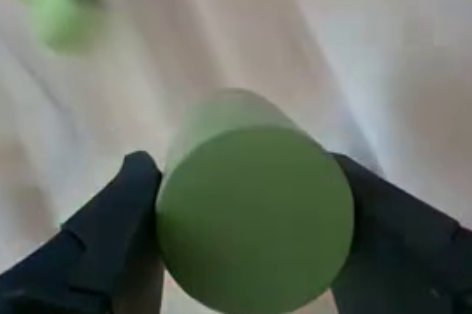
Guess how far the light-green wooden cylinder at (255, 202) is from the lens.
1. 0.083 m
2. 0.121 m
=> 1. 0.083 m
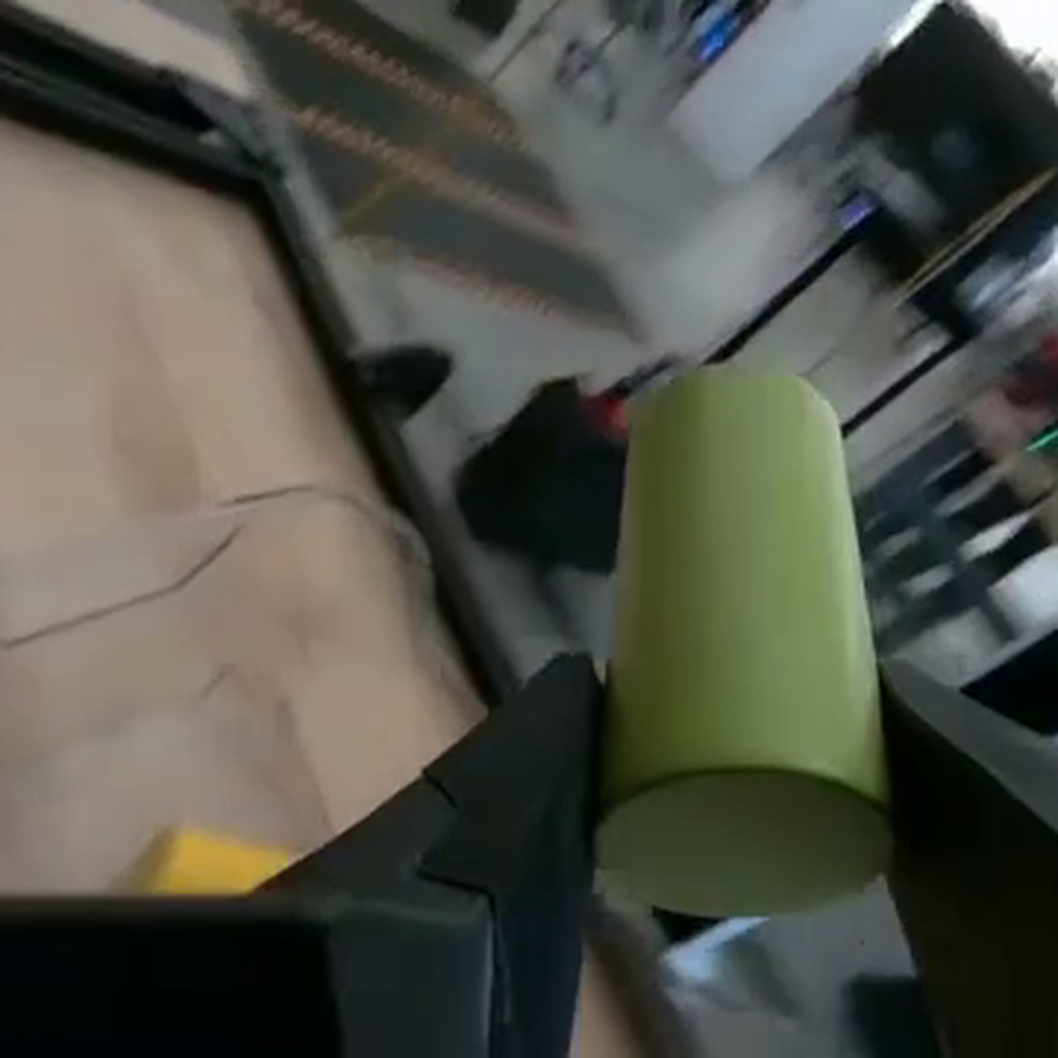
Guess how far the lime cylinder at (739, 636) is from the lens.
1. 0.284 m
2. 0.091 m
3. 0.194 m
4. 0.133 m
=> 2. 0.091 m
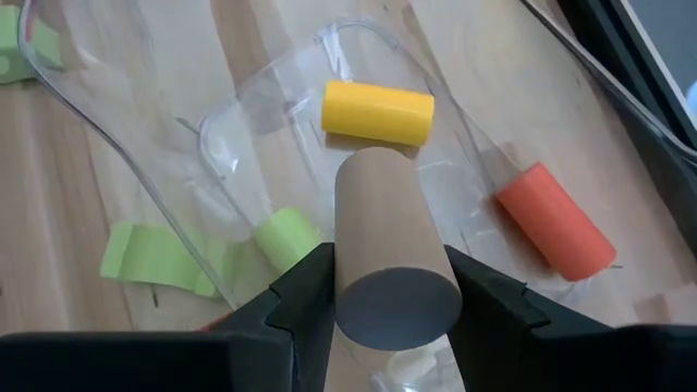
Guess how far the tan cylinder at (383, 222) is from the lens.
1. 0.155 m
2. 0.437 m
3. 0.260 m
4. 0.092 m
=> 4. 0.092 m
